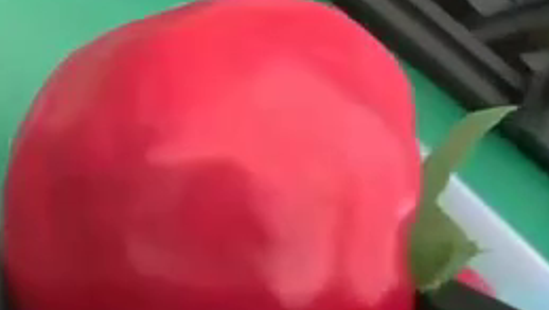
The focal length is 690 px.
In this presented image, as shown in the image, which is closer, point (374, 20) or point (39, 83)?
point (39, 83)

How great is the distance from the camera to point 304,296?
0.075 meters

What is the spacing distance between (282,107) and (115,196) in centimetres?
2.1

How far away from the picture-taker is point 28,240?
0.257 ft

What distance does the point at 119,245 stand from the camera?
0.240 feet

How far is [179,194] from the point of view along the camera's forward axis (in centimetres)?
7.3

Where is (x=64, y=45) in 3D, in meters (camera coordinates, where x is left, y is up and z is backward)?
(0.080, 0.042, -0.253)

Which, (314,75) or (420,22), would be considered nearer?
(314,75)

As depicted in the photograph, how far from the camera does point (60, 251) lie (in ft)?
0.249

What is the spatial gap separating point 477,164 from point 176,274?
278mm

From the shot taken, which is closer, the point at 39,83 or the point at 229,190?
the point at 229,190

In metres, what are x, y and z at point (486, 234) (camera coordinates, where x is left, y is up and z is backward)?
(-0.066, -0.025, -0.237)

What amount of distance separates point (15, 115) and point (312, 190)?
7.74 inches

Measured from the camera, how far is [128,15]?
264mm

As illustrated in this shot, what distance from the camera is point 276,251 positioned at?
0.074 metres

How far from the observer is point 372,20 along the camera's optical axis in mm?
300

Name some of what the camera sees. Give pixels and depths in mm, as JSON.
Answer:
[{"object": "red fruit", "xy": [206, 224], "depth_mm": 73}]

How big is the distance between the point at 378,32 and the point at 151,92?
24.1cm
